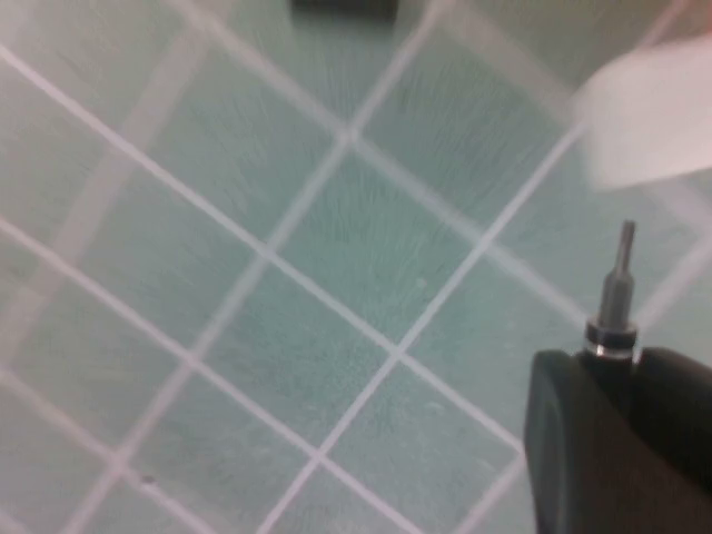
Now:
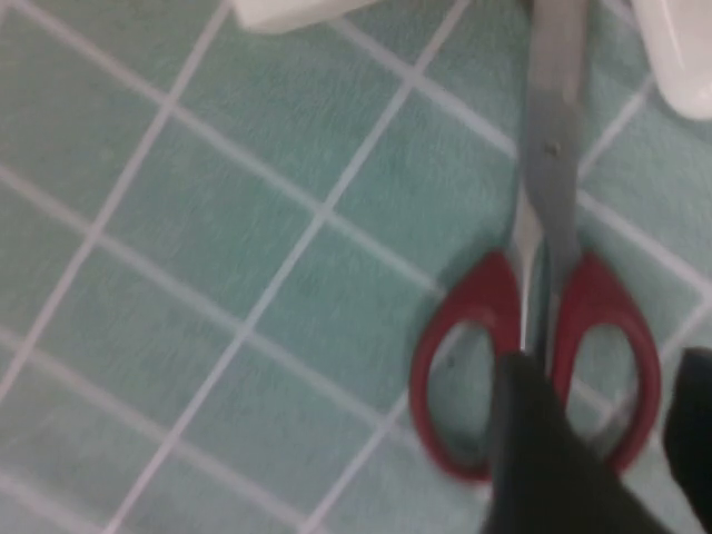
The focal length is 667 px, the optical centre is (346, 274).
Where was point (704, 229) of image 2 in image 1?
out of view
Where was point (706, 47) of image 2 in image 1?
out of view
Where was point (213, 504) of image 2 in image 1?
out of view
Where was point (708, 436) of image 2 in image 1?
on the gripper
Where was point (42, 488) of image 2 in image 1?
out of view
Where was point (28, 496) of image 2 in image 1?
out of view
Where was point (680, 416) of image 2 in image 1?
on the gripper
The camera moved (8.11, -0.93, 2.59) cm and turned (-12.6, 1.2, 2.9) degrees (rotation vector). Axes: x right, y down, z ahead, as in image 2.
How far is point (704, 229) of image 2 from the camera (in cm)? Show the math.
Match in image 1: out of view, so can't triangulate
Depth: about 17.0 cm
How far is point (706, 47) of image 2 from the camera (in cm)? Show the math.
Match in image 1: out of view, so can't triangulate
Depth: about 14.3 cm
